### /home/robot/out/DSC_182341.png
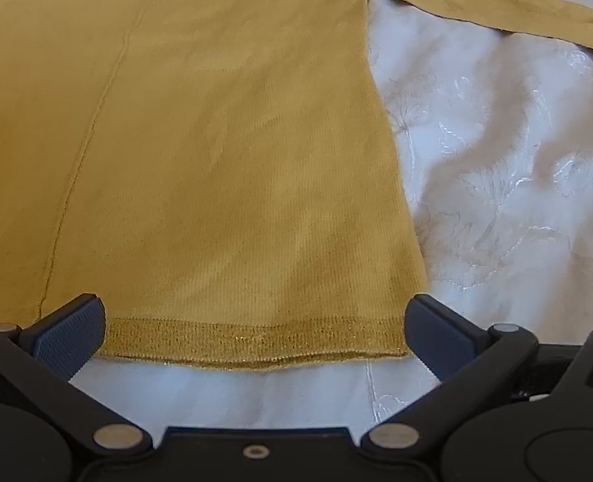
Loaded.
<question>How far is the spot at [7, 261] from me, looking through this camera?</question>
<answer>223 mm.</answer>
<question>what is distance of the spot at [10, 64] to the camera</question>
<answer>321 mm.</answer>
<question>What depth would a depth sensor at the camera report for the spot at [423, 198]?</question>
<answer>255 mm.</answer>
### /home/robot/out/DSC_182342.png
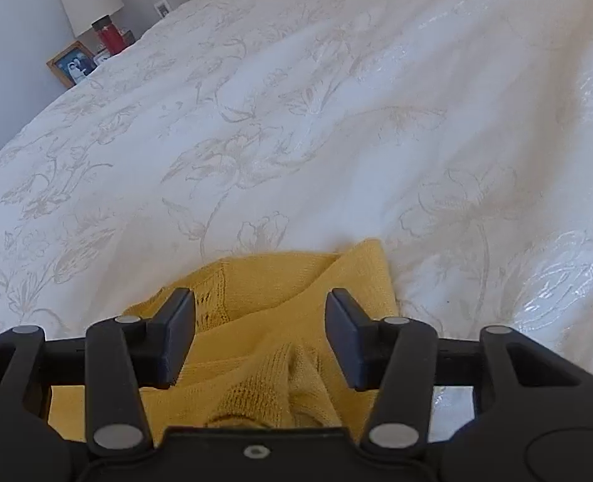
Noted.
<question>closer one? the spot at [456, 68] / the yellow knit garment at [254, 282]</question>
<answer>The yellow knit garment at [254, 282].</answer>
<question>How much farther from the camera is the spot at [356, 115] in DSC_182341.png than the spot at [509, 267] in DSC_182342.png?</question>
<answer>86 mm.</answer>
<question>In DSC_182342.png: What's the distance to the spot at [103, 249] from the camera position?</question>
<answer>338 mm.</answer>
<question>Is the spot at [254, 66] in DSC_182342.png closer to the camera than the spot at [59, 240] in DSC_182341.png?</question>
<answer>No.</answer>
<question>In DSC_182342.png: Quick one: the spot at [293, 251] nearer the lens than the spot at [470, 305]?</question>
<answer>No.</answer>
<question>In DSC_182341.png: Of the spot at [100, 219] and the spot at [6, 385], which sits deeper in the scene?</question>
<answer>The spot at [100, 219].</answer>
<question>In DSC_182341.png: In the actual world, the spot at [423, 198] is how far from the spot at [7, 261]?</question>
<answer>234 mm.</answer>
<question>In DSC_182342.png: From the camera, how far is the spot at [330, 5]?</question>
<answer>485 mm.</answer>
